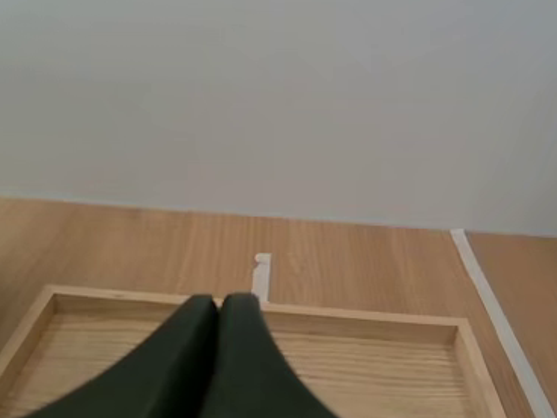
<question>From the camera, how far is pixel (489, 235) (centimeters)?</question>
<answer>That's 50.1 cm.</answer>
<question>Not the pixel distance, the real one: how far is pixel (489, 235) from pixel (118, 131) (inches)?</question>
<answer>Just about 12.7 in.</answer>
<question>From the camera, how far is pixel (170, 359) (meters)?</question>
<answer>It's roughly 0.084 m from the lens.</answer>
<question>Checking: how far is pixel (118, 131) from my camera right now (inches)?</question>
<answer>Pixel (118, 131) sits about 18.5 in away.</answer>
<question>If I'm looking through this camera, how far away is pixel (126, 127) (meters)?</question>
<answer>I'd say 0.469 m.</answer>
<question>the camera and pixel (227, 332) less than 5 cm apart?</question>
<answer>no</answer>
